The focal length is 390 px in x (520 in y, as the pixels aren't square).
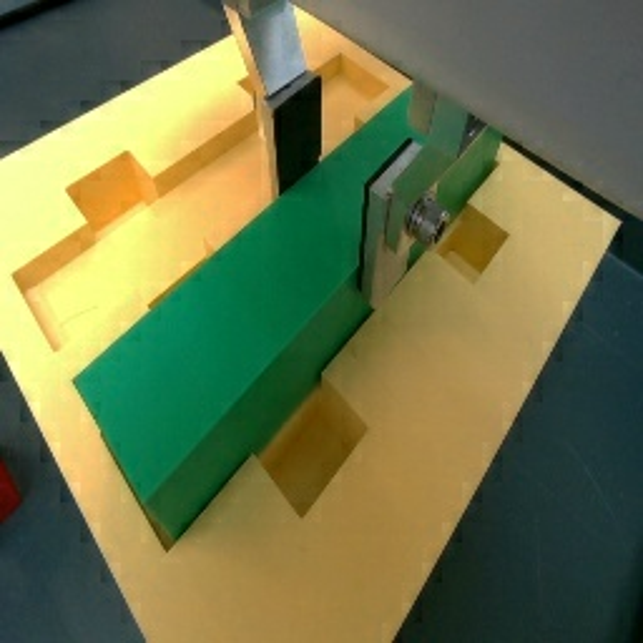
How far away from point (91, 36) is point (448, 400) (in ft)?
1.262

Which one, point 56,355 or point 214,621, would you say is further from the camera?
point 56,355

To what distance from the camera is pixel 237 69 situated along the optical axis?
233 millimetres

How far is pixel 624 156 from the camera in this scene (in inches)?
2.05

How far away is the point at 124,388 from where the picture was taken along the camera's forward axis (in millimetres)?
106

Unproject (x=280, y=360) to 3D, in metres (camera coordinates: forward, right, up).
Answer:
(0.114, -0.010, -0.009)

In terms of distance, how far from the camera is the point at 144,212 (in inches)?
7.49

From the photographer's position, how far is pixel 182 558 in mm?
114

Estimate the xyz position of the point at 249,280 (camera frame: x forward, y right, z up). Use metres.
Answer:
(0.124, -0.020, 0.010)

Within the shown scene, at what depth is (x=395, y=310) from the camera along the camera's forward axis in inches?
6.20

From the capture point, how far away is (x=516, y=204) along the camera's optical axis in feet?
0.621

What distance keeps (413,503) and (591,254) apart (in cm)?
12.7

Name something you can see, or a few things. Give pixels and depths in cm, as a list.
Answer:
- bar (252, 352): 11.2 cm

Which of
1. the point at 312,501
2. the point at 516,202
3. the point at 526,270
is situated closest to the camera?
the point at 312,501

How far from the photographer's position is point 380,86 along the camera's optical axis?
23.5cm

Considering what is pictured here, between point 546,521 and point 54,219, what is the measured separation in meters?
0.244

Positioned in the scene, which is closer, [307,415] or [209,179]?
[307,415]

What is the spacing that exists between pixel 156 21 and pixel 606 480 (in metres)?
0.431
